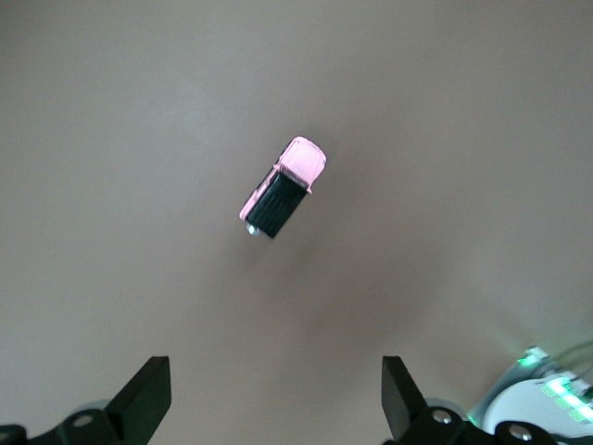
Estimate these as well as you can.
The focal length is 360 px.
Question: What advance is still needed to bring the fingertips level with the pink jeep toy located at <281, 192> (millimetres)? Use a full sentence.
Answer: Along the tool axis, the pink jeep toy located at <281, 192> sits beyond the tool tip by 273 millimetres.

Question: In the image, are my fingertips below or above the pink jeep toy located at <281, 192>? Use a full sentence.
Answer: In the image, the fingertips are below the pink jeep toy located at <281, 192>.

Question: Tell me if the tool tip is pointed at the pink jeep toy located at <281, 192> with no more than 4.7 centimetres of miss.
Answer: No

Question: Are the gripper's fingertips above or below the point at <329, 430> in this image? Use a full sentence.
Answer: In the image, the gripper's fingertips are above the point at <329, 430>.

